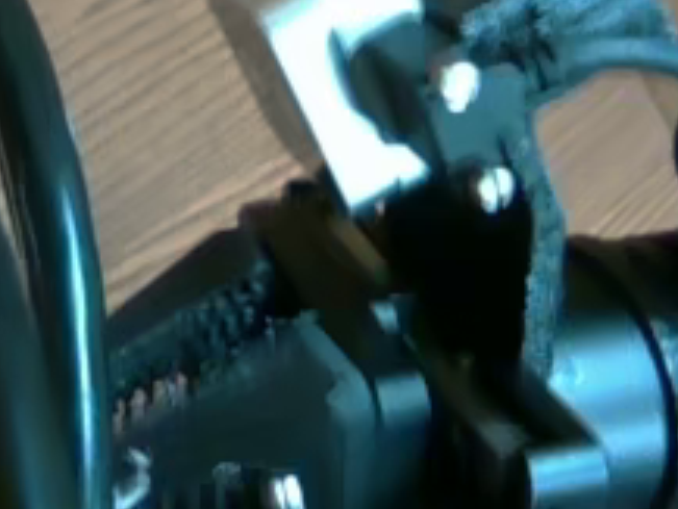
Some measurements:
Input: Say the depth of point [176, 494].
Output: 17.9 cm.
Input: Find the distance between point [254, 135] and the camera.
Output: 56.7 cm.
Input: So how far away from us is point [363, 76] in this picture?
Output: 15.7 cm.
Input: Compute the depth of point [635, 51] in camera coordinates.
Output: 17.3 cm.
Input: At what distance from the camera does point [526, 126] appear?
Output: 16.6 cm.
